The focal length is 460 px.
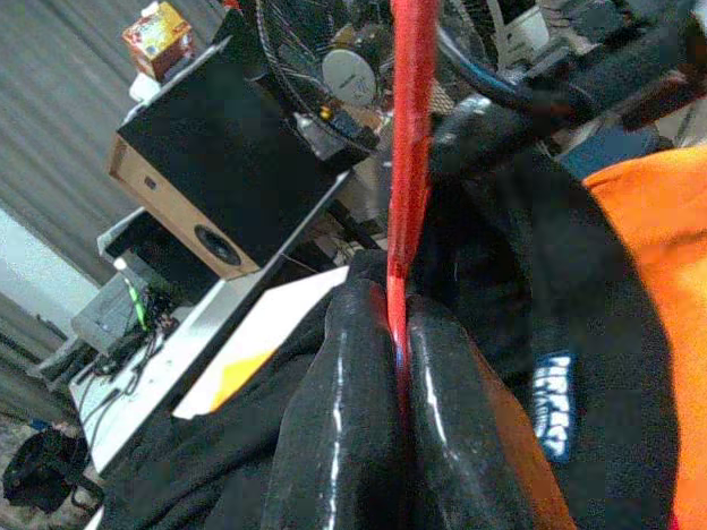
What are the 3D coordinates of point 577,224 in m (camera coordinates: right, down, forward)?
(0.093, -0.017, 0.191)

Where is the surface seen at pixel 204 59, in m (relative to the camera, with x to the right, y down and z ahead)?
(-0.288, -0.398, 0.884)

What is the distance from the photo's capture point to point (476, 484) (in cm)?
5.4

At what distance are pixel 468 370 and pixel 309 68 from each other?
0.785 m

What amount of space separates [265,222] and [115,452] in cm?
46.6

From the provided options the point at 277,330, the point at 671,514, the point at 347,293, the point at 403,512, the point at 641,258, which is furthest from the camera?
the point at 277,330

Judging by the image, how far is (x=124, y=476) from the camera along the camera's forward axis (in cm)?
44.9

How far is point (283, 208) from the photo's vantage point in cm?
92.9

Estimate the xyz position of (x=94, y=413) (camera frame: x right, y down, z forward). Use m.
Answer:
(-0.551, 0.317, 0.974)

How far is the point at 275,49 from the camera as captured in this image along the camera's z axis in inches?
31.21

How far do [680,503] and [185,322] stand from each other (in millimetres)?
1005

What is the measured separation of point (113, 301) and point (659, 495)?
1439 mm

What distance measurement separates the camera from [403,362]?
0.243 ft

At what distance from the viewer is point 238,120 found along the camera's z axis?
0.905 meters

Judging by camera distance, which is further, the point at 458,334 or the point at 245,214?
the point at 245,214

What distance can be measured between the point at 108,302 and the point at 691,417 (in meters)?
1.445

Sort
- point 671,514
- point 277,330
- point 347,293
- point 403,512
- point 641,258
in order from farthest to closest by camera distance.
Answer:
point 277,330
point 641,258
point 671,514
point 347,293
point 403,512

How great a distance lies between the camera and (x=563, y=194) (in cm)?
19.7

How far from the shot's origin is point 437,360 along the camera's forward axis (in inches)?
2.66

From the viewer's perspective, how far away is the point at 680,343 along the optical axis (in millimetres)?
178

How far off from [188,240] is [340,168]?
1.197ft

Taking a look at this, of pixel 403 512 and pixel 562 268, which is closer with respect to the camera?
pixel 403 512

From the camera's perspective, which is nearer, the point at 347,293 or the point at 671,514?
the point at 347,293
